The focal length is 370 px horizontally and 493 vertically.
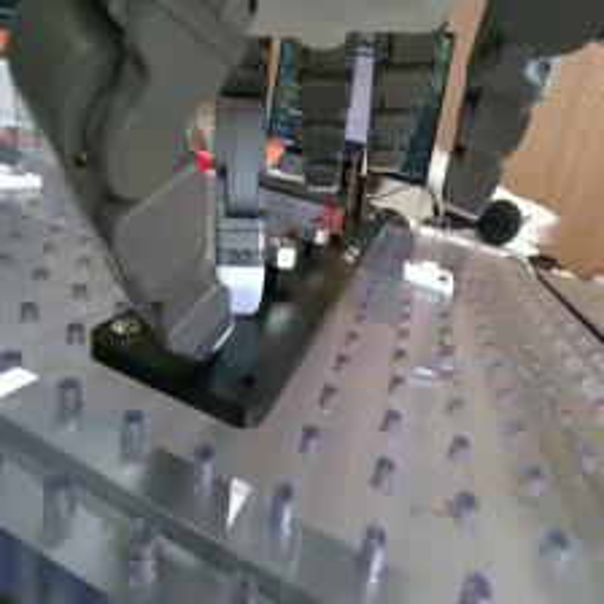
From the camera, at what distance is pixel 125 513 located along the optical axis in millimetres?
87

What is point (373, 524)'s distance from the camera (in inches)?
3.88

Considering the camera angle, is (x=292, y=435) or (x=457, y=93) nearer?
(x=292, y=435)

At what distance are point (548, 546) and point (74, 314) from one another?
0.597 feet

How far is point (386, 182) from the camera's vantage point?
122.5 centimetres

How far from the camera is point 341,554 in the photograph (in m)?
0.089

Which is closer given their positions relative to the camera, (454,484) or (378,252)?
(454,484)

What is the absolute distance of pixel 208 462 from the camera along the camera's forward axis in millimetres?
102

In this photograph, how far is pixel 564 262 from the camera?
2.419 meters

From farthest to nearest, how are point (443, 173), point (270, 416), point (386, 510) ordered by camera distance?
point (443, 173) → point (270, 416) → point (386, 510)

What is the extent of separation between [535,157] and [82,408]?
2797 millimetres

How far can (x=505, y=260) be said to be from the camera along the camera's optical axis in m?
0.467

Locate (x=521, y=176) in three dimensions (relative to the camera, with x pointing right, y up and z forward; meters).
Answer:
(1.400, 0.608, 2.379)

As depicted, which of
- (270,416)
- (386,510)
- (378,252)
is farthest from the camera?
(378,252)

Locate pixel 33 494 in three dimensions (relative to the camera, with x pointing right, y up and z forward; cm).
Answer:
(-6.4, -3.4, 8.6)

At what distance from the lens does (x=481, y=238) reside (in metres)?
1.041

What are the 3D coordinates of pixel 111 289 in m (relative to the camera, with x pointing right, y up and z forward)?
(-0.096, 0.004, 0.182)

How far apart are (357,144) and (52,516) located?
3.816 ft

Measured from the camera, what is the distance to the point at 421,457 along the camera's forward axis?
125mm

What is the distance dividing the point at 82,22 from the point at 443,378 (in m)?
0.165

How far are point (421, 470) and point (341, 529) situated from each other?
0.037m

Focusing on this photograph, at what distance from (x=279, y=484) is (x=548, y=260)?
3.330ft

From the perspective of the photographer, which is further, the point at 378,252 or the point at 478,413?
the point at 378,252
